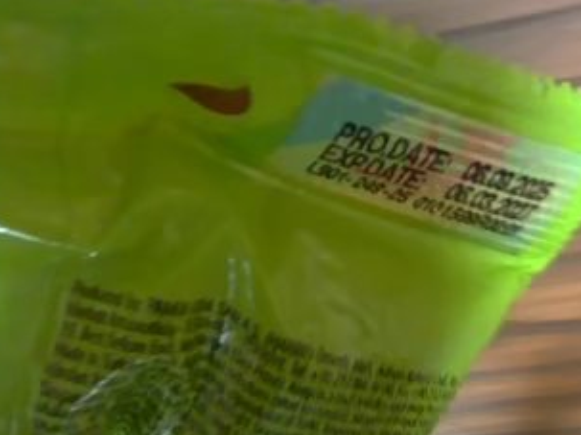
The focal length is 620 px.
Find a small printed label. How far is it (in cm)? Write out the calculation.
Location: (399, 154)
Endpoints: (300, 121), (560, 208)
Size in pixels = sqrt((560 - 300)**2 + (208 - 121)**2) = 274 px
True size ~ 3.9 cm
Distance from the camera = focal length * true size / size in pixels = 620 * 3.9 / 274 = 8.8 cm
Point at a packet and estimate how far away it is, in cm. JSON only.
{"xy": [152, 221], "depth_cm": 8.4}
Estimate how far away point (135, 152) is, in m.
0.084
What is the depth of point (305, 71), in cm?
8.0
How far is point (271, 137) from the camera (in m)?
0.083
